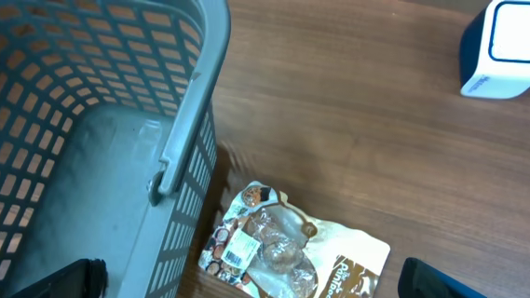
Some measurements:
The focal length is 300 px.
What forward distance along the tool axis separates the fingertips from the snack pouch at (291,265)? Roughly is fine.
24 cm.
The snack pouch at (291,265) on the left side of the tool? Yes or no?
No.
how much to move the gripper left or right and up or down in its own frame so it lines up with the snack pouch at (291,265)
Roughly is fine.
Right: 6 cm, down: 23 cm.
